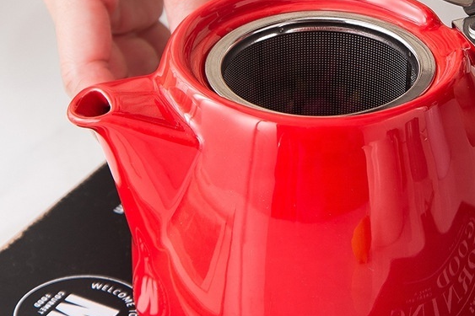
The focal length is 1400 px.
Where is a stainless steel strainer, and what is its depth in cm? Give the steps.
Pixel: (320, 64)
Edge pixels: (205, 64), (434, 66)
Size in the image = √((434 − 205)² + (66 − 64)²) = 229 px
True size ≈ 7.7 cm
Depth = focal length × true size / size in the image = 1400 × 7.7 / 229 = 47.1 cm
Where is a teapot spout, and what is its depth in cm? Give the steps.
Pixel: (138, 141)
Edge pixels: (105, 83), (174, 201)
Size in the image = √((174 − 105)² + (201 − 83)²) = 137 px
True size ≈ 4.4 cm
Depth = focal length × true size / size in the image = 1400 × 4.4 / 137 = 45.0 cm
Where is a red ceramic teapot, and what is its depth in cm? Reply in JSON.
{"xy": [318, 191], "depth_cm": 42.7}
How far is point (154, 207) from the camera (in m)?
0.45
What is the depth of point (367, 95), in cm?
48.1
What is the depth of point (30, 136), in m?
0.62
